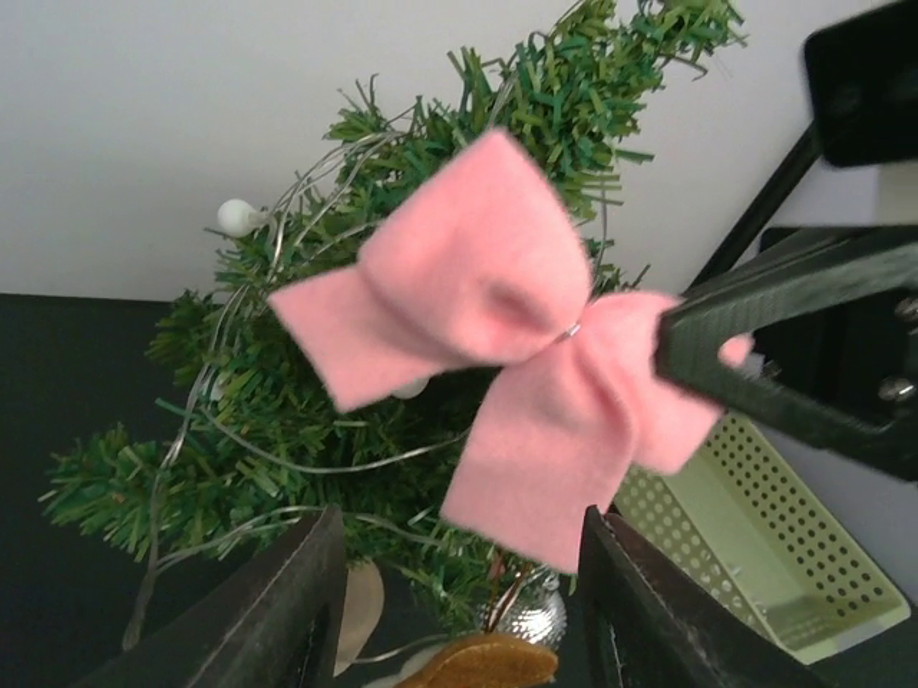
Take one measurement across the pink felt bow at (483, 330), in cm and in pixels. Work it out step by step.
Physical size: about 8.1 cm
Opposite edges: (382, 226), (623, 474)
Apparent size = sqrt((623 - 382)^2 + (474 - 226)^2) = 346 px
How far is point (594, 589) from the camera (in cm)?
8.5
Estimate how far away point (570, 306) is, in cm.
11.9
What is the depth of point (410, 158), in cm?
19.3
